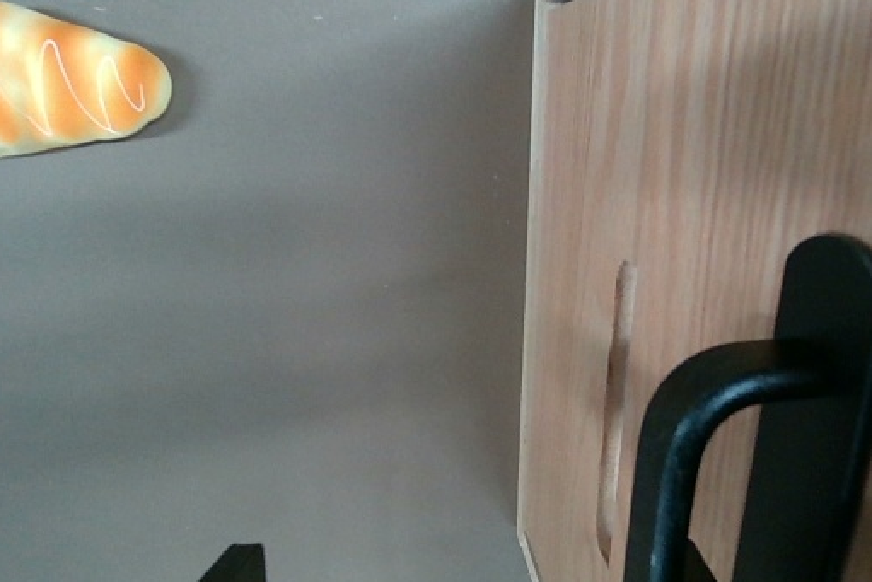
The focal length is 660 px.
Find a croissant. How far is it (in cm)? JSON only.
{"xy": [43, 84], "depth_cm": 28.0}
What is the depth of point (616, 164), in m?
0.239
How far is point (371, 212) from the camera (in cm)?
35.5
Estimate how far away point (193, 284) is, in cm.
35.0
